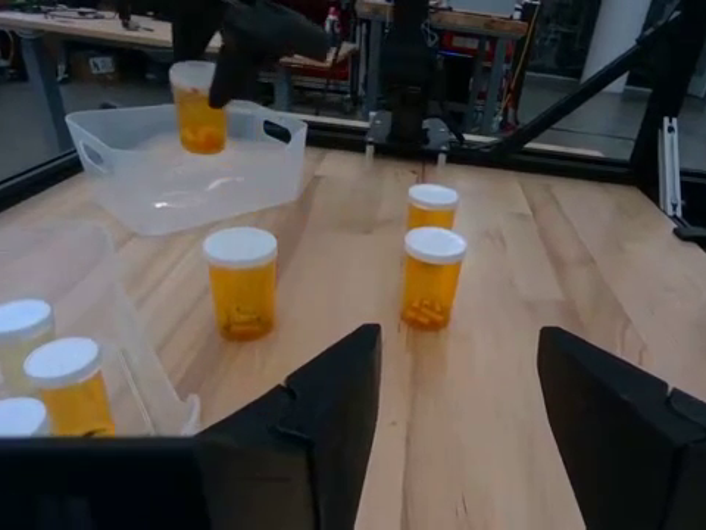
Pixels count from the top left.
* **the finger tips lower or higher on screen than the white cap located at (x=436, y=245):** Lower.
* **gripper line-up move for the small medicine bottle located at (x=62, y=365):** 16.7 centimeters to the left and 5.3 centimeters down.
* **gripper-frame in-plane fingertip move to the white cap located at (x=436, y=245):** 0.3 centimeters to the left and 4.2 centimeters down.
